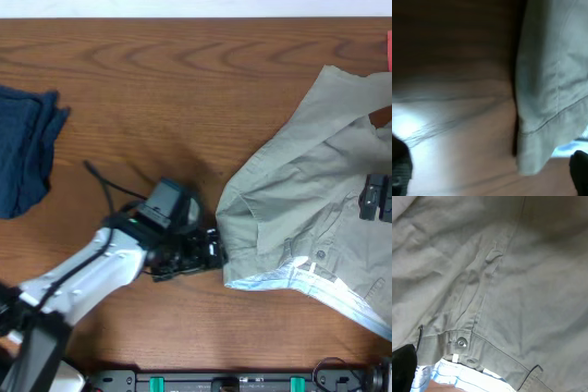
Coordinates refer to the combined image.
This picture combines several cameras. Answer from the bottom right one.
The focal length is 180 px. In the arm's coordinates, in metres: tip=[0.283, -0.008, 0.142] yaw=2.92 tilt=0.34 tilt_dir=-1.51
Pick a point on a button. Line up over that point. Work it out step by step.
Button: pixel (461, 341)
Going straight down, the gripper lands at: (512, 308)
Offset right in the image ≈ -0.074 m
Offset up in the image ≈ -0.053 m
Image right, in the arm's axes = (cos(yaw), sin(yaw)) = (cos(2.92), sin(2.92)) = (-0.976, 0.220)
Image up, in the arm's axes = (-sin(yaw), cos(yaw)) = (-0.220, -0.976)
Move = offset right × image right + offset up × image up = -0.074 × (-0.976, 0.220) + (-0.053) × (-0.220, -0.976) = (0.084, 0.035) m
New position = tip + move = (0.283, -0.008) + (0.084, 0.035) = (0.367, 0.027) m
Distance to move = √(0.084² + 0.035²) = 0.091 m
Already lined up (within 0.02 m)? 0.091 ≥ 0.02, so no
